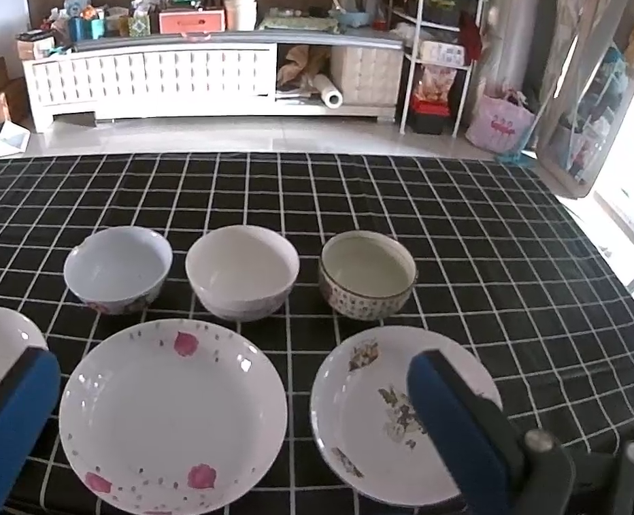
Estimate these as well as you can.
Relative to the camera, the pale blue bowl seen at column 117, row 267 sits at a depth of 424 millimetres.
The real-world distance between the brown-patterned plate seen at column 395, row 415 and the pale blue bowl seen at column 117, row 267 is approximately 331 millimetres.
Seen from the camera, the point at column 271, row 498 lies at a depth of 293 millimetres.
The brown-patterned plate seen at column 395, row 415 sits 360 millimetres from the camera.
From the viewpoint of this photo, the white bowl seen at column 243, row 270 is 449 millimetres away.
